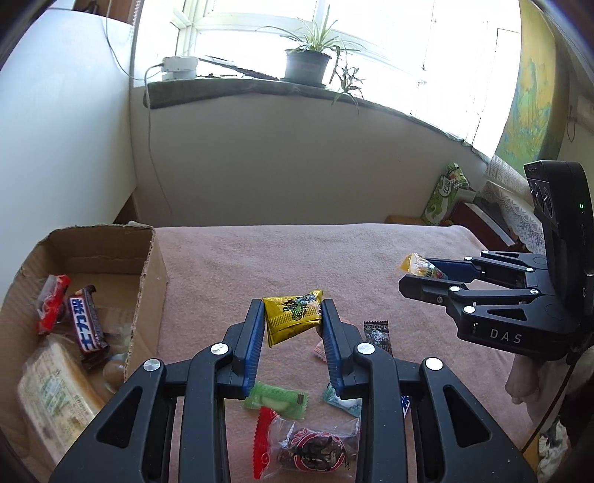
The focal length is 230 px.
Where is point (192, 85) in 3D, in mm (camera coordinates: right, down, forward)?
(-266, -428, 448)

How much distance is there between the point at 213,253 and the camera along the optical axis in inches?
9.92

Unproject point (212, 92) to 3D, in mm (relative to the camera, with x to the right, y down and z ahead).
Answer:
(-213, -411, 475)

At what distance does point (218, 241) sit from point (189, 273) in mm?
59

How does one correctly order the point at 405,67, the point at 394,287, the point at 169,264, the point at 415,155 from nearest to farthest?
the point at 169,264
the point at 394,287
the point at 415,155
the point at 405,67

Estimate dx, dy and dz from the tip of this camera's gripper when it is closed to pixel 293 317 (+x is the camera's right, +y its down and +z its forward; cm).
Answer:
(0.1, 0.0, -2.1)

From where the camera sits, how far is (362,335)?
0.20m

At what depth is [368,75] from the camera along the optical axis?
111.4 centimetres

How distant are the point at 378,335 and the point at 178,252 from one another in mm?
234

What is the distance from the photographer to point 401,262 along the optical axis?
29.4cm

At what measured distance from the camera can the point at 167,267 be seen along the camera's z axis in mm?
226

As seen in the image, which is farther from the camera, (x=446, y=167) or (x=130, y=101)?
(x=446, y=167)

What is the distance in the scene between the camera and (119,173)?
17.94 inches

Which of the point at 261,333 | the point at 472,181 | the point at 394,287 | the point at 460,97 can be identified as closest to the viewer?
the point at 261,333

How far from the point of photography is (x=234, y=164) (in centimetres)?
62.3

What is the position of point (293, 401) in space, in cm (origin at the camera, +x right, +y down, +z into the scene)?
(0.1, 11.7, 14.5)

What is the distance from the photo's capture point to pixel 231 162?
0.61m

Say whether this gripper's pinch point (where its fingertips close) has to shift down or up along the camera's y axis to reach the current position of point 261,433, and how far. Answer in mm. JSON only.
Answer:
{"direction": "down", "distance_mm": 86}

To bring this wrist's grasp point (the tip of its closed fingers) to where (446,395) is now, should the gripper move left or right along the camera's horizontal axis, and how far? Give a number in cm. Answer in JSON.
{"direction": "right", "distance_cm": 5.1}

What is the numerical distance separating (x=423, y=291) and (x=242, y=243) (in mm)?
206

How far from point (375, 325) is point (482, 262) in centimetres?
11.9

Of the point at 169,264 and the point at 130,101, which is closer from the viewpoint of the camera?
the point at 169,264

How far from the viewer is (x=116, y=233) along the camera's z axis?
174mm

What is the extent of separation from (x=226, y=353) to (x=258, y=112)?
0.62 metres

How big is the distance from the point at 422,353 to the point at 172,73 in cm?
82.7

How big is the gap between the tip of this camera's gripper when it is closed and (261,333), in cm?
3.4

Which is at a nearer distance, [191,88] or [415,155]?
[191,88]
